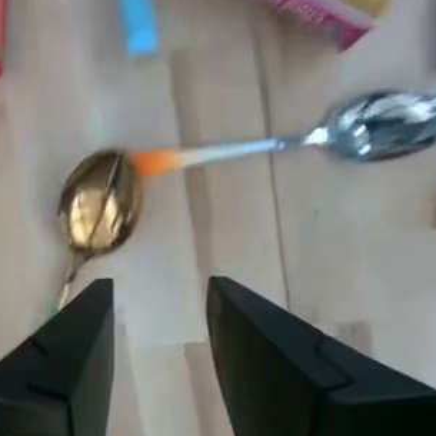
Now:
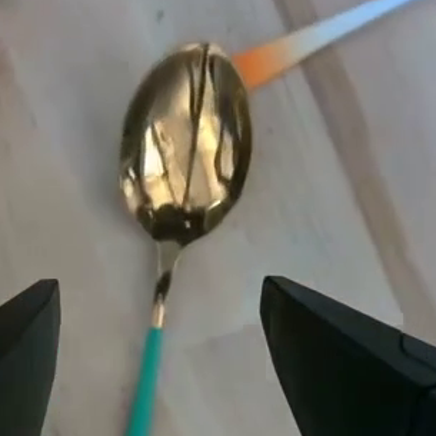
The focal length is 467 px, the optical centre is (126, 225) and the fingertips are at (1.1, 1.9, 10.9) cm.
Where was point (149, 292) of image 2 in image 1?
[60, 279]
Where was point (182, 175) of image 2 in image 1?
[91, 224]
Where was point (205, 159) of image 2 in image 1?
[106, 220]
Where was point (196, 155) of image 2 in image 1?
[102, 216]
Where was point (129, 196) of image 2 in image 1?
[60, 224]
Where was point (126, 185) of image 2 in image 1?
[59, 218]
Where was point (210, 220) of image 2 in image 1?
[104, 251]
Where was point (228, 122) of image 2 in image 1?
[124, 205]
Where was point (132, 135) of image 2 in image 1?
[66, 195]
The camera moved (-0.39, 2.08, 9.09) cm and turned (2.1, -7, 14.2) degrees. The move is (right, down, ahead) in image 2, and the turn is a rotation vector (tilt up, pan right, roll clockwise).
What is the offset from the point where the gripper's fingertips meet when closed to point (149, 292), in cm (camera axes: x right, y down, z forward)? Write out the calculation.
Same point in image 1: (60, 279)
Lens distortion: small
With the camera's turn undone = (60, 279) rotated by (-2.1, 7, -14.2) degrees = (134, 303)
Shift in x = 134 − 149 = -15 px
Pixels from centre = 134 − 126 = 8 px
Depth = (focal length × move right − pixels from centre × move ahead) / shift = (467 × (-0.39) − 8 × 9.09) / (-15) = (-182.13 − 72.72) / (-15) = -254.85 / (-15) = 17.0 cm
Right of the camera = (x − centre x) × depth / focal length = (149 − 126) × 17.0 / 467 = 0.8 cm
Down from the camera = (y − centre y) × depth / focal length = (292 − 225) × 17.0 / 467 = 2.4 cm
From the fingertips = (right, down, depth) − fingertips = (0.8, 2.4, 17.0) − (1.1, 1.9, 10.9) = (-0.3, 0.5, 6.1) cm
Would closing now pinch that exact spot? no
